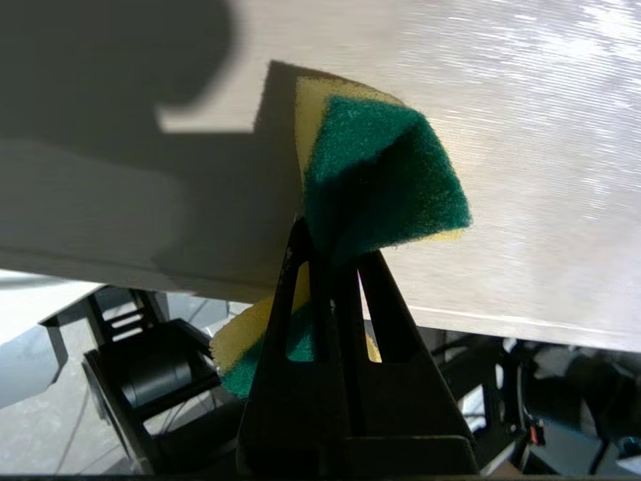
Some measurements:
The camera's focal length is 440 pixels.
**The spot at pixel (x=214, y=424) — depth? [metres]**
0.421

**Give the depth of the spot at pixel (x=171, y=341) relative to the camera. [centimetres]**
68.3

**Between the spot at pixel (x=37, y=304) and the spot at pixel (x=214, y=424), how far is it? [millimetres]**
277

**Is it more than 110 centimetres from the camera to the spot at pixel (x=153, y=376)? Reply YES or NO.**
NO.

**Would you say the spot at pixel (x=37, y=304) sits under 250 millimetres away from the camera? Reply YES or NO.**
YES.

